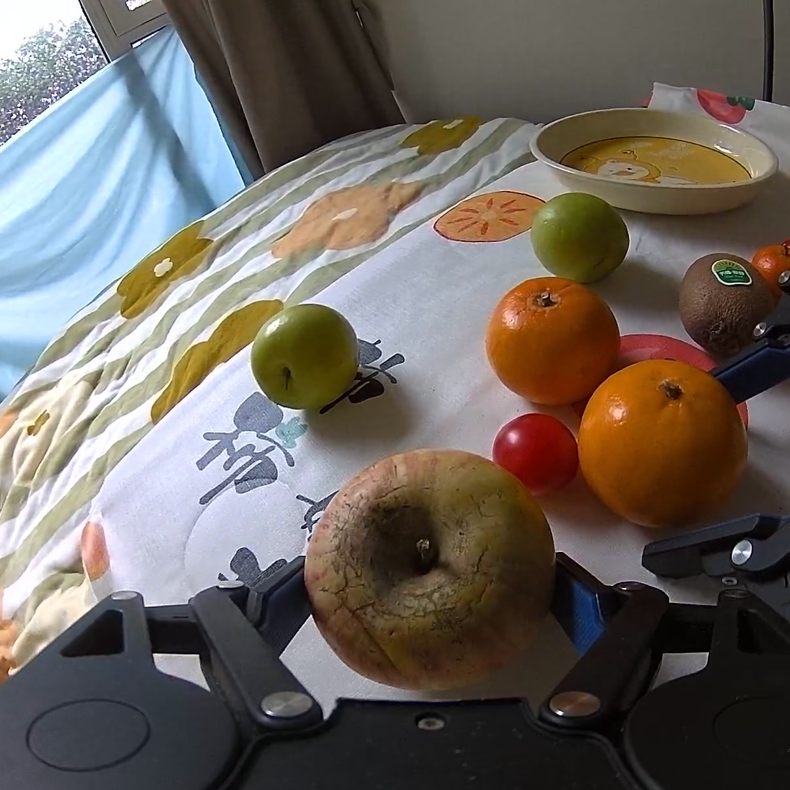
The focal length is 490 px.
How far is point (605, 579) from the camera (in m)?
0.161
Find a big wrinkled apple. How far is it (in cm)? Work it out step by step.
Position in the image: (430, 559)
Opposite edges: (305, 569), (554, 569)
Apparent size = 554 − 305 = 249 px
Actual size ≈ 6.4 cm
Distance from the camera = focal length × actual size / apparent size = 490 × 6.4 / 249 = 12.6 cm
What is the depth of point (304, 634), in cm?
17.7
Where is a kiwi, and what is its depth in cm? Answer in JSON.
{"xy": [724, 296], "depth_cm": 17.9}
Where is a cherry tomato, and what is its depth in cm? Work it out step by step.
Position in the image: (535, 446)
Opposite edges: (506, 423), (572, 479)
Apparent size = √((572 − 506)² + (479 − 423)²) = 87 px
Actual size ≈ 3.2 cm
Distance from the camera = focal length × actual size / apparent size = 490 × 3.2 / 87 = 18.0 cm
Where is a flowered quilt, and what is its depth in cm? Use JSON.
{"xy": [350, 202], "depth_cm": 84.4}
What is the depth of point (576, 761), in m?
0.050
